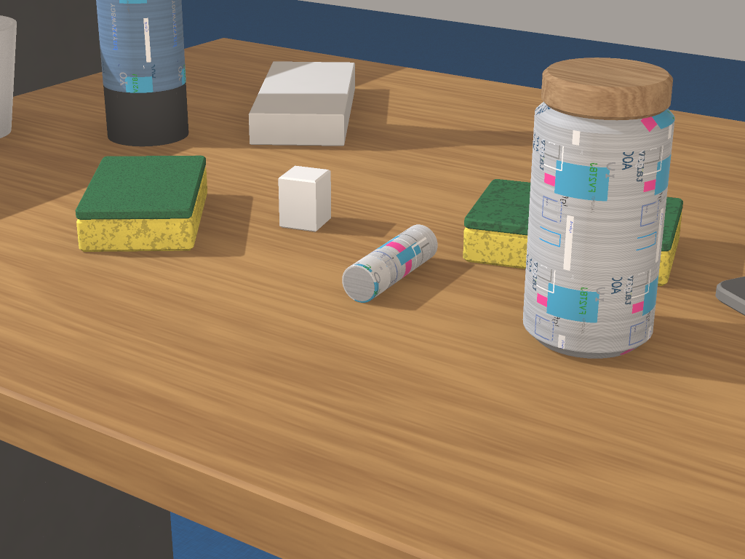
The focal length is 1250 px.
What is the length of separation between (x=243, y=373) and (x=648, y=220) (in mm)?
200

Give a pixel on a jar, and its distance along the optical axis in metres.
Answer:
(597, 205), 0.564 metres

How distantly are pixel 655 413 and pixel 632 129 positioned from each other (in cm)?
12.5

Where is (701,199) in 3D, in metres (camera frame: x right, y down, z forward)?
(0.213, -0.052, 0.809)

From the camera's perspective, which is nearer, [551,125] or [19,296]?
[551,125]

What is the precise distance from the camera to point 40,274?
0.692m

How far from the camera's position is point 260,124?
0.907 metres

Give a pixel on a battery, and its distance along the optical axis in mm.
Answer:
[389,263], 663 mm

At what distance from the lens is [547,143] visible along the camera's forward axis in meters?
0.569

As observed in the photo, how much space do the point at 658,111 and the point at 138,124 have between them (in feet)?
1.500

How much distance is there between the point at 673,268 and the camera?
70.3 centimetres

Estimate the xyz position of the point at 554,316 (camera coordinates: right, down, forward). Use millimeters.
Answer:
(86, 18, 594)

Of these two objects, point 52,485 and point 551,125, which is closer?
point 551,125

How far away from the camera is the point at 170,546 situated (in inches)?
62.08

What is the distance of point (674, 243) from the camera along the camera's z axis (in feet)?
2.296

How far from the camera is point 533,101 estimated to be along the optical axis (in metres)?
1.027

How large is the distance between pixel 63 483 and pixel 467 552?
3.310 feet

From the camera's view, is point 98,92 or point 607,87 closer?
point 607,87

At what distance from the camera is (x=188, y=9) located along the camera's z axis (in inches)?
238.71
